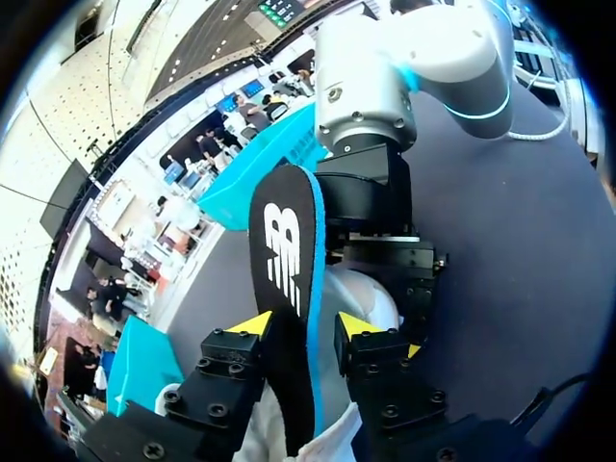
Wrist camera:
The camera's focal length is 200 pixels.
is point column 411, row 280 behind the insole at column 289, row 279 depth-wise
(Y/N) -> Y.
From this vantage point, how far off is point column 295, row 202, in centimeters? No need to be exact. Tell me briefly. -> 10 cm from the camera.
Estimate the distance that separates the insole at column 289, row 279 and point column 173, row 158. In centimeters, please. No need to be exact. Tell me briefly. -> ~609 cm
need distance point column 159, row 263 to point column 246, row 152
In centimeters, please. No need to be exact. Answer in a sentence. -> That's roughly 441 cm.
Please tell me the depth of point column 173, row 158 as seen from the camera. In centimeters, please. No need to be exact. Tell me briefly. -> Somewhere near 447 cm.
